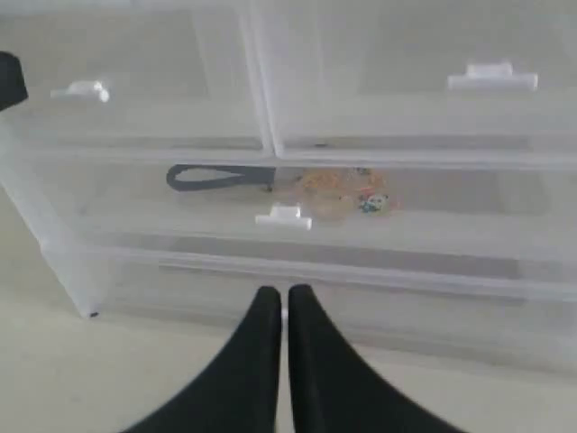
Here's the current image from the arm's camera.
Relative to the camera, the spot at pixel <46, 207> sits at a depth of 29 cm.
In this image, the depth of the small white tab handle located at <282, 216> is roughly 25 cm.
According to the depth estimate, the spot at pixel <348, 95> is 19 cm from the camera.
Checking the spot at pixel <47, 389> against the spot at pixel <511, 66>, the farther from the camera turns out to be the spot at pixel <47, 389>.
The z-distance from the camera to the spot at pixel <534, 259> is 22 cm.
